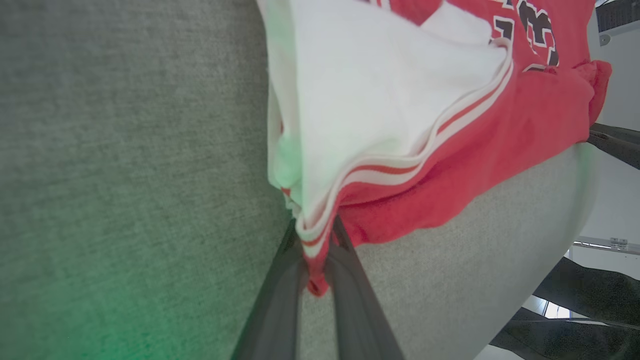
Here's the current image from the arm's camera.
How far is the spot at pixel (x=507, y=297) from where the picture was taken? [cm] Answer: 19.9 cm
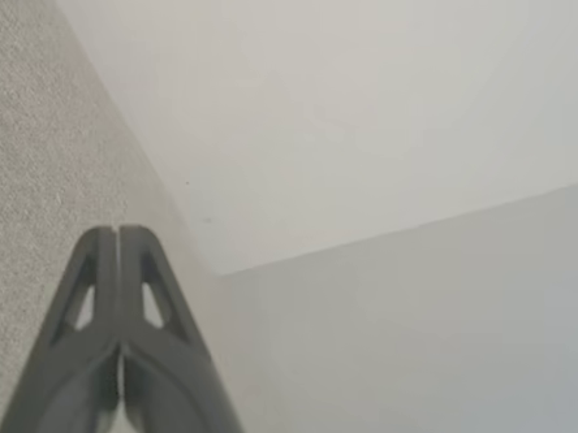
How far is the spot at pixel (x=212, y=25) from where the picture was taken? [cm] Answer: 62.8 cm
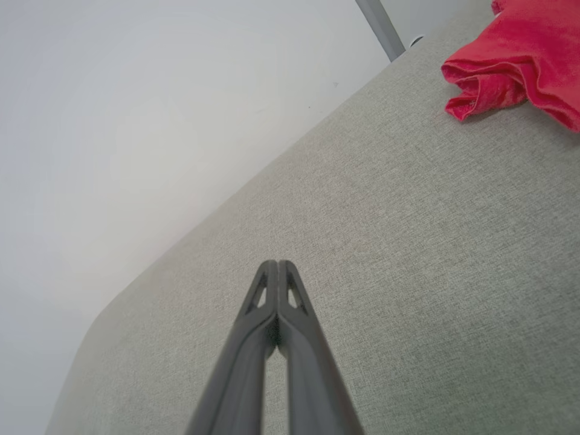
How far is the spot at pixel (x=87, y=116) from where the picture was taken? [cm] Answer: 55.0 cm
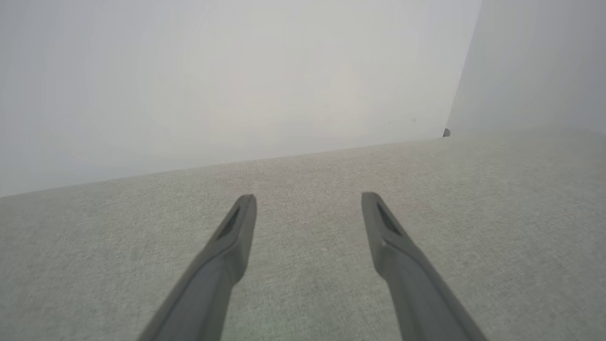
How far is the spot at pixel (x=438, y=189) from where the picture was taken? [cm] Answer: 25.9 cm
